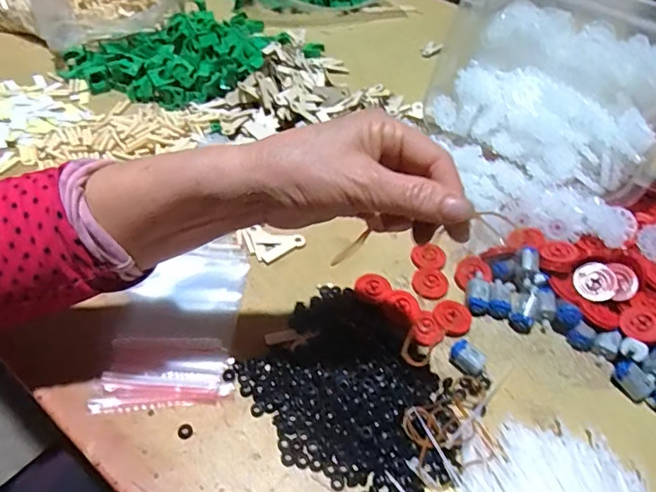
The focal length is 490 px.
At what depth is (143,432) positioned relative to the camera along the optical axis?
1.098 ft

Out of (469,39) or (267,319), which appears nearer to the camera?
(267,319)

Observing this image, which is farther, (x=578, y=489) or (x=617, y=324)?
(x=617, y=324)

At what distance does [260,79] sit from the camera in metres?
0.547

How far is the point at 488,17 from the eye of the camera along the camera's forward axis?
0.511m

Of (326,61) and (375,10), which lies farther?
(375,10)

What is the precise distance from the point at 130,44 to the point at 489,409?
0.577 metres

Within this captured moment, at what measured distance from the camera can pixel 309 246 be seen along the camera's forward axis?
457mm

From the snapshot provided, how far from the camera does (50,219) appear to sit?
0.265 metres

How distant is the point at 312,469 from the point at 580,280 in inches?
10.93

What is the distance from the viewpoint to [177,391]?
1.165 ft

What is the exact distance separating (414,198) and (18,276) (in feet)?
0.738

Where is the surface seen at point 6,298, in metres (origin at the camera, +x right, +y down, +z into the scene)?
(-0.187, 0.031, 0.282)

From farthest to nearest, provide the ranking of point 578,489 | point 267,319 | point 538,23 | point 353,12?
point 353,12, point 538,23, point 267,319, point 578,489

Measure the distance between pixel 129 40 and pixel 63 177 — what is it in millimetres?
416

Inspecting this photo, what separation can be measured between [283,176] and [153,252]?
0.098 meters

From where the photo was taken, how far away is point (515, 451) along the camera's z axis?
13.15 inches

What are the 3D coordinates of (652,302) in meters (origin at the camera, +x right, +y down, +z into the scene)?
(0.276, 0.048, 0.412)

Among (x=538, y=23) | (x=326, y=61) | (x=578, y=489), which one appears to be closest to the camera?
(x=578, y=489)

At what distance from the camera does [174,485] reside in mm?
315

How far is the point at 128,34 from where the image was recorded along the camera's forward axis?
1.982 ft

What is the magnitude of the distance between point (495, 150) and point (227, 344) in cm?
33.4

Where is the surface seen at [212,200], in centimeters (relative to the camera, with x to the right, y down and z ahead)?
(-6.3, -2.5, 26.3)
